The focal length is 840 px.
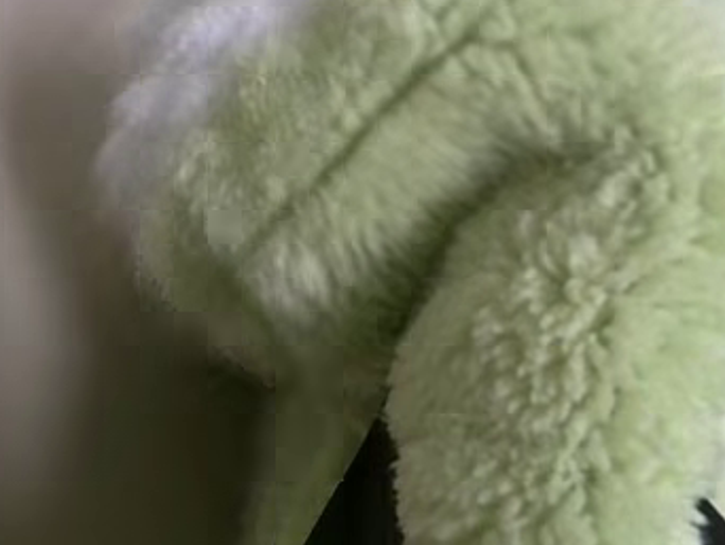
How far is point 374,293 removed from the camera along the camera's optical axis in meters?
0.07

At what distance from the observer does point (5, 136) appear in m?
0.12

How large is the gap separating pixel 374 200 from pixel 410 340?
0.47 inches

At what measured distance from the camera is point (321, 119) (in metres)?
0.07

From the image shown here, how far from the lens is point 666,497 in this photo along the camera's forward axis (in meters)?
0.06

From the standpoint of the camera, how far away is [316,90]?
6.9 cm

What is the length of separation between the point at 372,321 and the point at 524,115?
2.2 centimetres

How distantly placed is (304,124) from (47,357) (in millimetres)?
67

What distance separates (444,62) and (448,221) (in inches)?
0.49

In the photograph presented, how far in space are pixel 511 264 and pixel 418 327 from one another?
0.033 ft

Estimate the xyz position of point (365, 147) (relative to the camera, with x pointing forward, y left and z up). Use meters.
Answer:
(0.069, 0.000, 0.010)

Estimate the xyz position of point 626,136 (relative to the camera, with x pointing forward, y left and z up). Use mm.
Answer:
(62, -20, 10)

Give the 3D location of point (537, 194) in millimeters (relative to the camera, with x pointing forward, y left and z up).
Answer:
(62, -13, 6)

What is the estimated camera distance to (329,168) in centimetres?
7.0

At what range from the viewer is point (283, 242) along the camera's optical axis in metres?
0.07

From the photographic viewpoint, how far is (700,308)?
0.196 feet

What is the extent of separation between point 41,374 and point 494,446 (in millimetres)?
80

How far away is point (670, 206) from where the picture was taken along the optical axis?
0.06 metres
